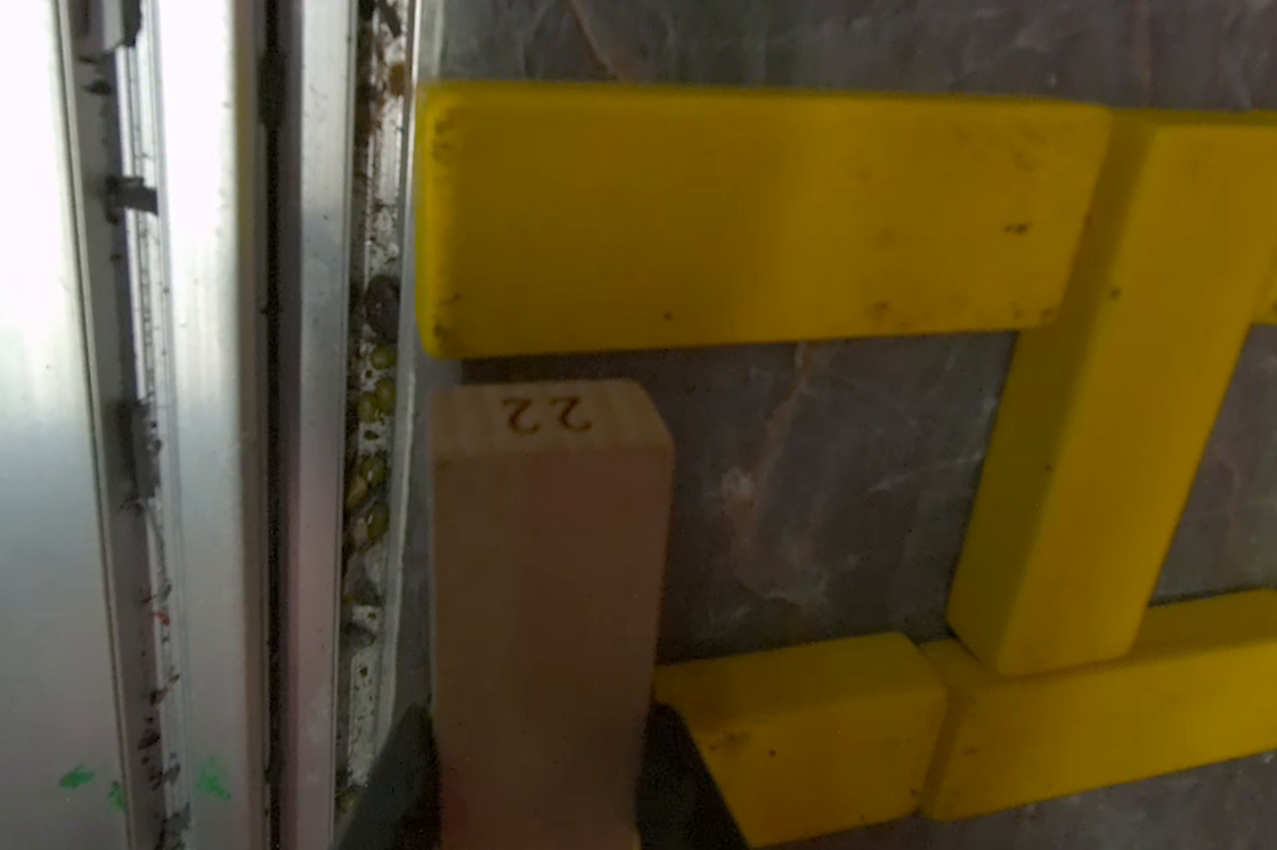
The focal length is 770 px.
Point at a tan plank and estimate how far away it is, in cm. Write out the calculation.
Location: (546, 601)
Edge pixels: (430, 699), (649, 701)
Span in pixels = √((649 - 430)² + (701 - 699)²) = 219 px
Actual span ≈ 2.5 cm
Distance from the camera = focal length · actual span / span in pixels = 770 · 2.5 / 219 = 8.8 cm
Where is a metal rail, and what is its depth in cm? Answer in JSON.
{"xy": [204, 247], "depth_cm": 9.7}
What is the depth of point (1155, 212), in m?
0.108
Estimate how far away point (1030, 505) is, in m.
0.127
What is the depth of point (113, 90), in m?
0.090
